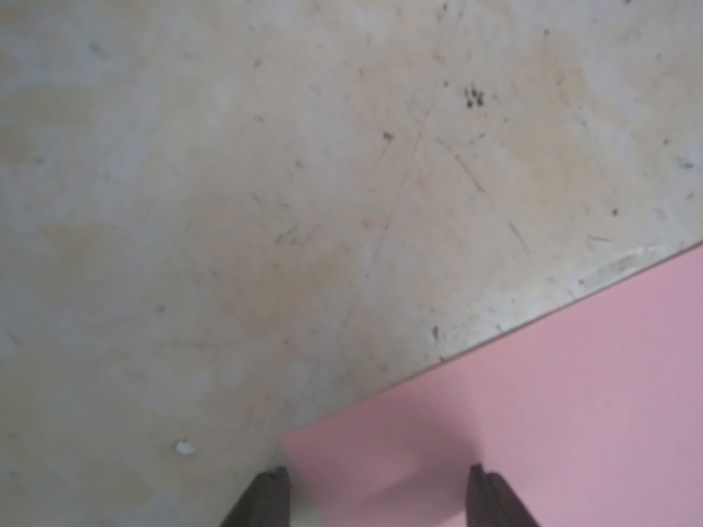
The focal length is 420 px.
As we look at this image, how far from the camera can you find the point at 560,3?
0.073 m

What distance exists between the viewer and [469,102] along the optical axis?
0.077 meters

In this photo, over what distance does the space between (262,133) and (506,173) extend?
47mm

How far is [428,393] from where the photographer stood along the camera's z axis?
0.091m

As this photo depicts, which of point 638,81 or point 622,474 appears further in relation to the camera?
point 622,474

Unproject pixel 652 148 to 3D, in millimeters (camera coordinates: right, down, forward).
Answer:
(59, -21, 80)

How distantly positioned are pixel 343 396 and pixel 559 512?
0.191 feet

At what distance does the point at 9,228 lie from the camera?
8.1 cm

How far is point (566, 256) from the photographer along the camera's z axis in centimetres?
8.5

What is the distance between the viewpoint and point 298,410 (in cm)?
9.1

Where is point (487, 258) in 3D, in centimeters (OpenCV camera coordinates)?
(2.7, -0.1, 8.4)

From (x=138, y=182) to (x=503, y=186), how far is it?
0.226 feet

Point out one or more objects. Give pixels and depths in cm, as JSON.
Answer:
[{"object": "square paper", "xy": [665, 400], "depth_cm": 9.3}]

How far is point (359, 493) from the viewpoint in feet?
0.318

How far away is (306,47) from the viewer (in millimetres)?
74

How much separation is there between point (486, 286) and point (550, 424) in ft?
0.111
